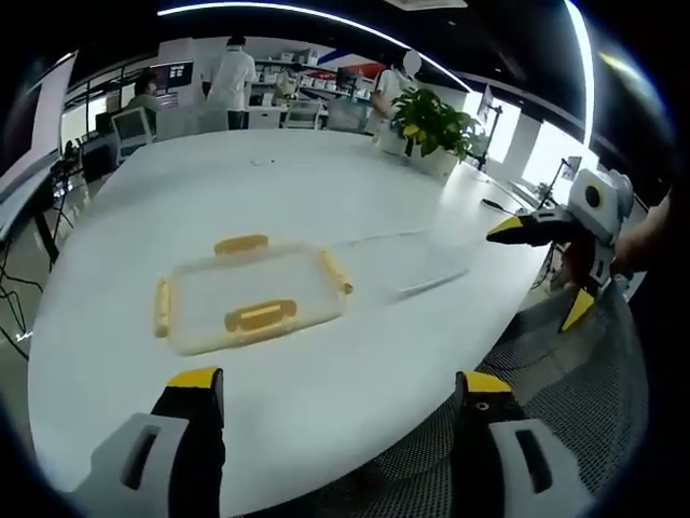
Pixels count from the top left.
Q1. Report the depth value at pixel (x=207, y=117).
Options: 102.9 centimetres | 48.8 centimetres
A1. 102.9 centimetres

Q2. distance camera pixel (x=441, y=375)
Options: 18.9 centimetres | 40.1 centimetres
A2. 18.9 centimetres

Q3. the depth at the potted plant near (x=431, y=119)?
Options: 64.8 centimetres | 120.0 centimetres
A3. 64.8 centimetres

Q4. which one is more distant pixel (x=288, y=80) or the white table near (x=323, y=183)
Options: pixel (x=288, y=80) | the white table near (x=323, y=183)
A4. pixel (x=288, y=80)

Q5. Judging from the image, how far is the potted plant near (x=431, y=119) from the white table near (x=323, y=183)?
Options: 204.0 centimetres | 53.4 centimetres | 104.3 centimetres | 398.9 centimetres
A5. 53.4 centimetres

